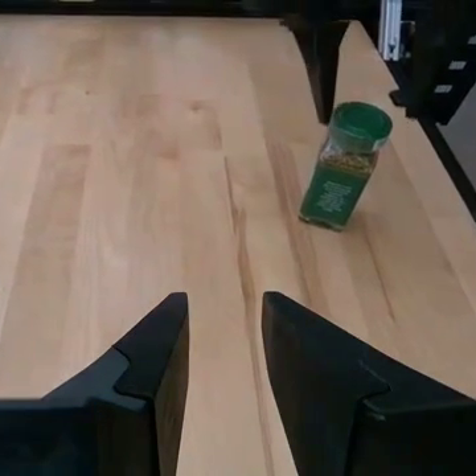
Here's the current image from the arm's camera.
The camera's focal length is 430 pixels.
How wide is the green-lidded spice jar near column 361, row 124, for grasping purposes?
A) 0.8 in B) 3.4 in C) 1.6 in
C
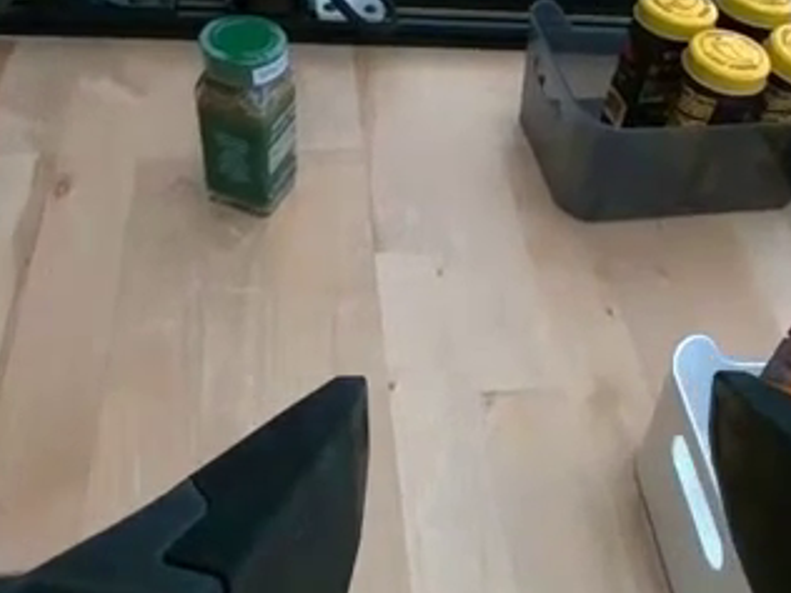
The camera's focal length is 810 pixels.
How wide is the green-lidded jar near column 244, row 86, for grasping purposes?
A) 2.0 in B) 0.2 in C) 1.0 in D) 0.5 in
A
